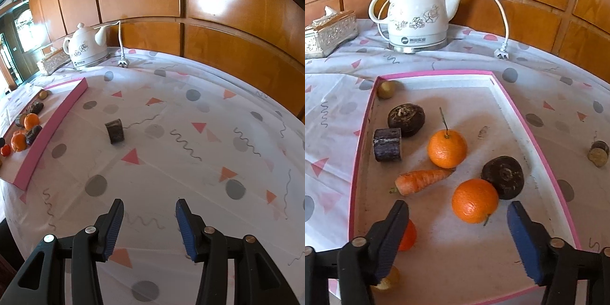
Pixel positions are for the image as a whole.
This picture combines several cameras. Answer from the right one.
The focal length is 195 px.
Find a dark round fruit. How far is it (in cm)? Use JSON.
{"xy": [503, 177], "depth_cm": 17.9}
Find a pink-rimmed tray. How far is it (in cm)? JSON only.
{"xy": [538, 150], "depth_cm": 20.0}
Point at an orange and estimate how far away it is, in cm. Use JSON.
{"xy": [475, 200], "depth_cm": 15.1}
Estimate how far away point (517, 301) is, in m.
0.128
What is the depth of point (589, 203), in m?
0.198
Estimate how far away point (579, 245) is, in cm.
13.1
